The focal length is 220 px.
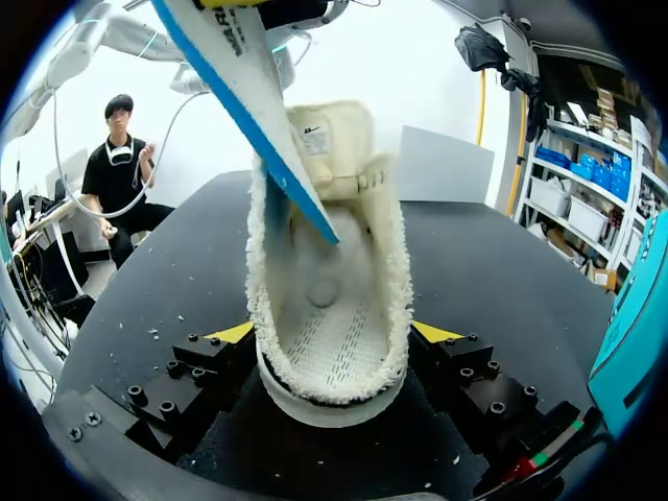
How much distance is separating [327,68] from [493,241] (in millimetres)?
1445

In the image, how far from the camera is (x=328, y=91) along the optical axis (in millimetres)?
1174

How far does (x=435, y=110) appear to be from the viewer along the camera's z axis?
4.218ft

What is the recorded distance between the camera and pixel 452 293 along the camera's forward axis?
0.545 ft

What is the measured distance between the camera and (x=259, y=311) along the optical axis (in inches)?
3.27

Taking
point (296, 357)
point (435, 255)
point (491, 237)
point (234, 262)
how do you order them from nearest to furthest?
point (296, 357), point (234, 262), point (435, 255), point (491, 237)

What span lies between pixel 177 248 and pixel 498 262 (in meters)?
0.38

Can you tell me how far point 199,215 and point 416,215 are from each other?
0.34 m

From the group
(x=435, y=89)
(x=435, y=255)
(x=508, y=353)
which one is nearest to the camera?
(x=508, y=353)

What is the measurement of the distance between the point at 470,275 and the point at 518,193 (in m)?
2.25

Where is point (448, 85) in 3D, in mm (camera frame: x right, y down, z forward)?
(862, -1237, 1169)

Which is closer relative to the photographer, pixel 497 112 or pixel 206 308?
pixel 206 308

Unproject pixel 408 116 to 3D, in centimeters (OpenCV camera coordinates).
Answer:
(52.5, -93.6, 131.0)

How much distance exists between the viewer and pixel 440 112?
1.29 m

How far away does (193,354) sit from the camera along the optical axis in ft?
0.20

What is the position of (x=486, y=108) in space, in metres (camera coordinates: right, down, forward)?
(1.289, -1.185, 1.251)

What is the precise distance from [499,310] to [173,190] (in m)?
1.83

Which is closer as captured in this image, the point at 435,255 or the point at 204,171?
the point at 435,255

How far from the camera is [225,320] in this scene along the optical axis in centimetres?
12.9

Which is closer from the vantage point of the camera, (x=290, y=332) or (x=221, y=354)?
(x=221, y=354)

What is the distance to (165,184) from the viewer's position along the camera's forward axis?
1.24m

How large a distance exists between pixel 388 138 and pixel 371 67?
21.48 inches

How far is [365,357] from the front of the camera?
8.5 cm
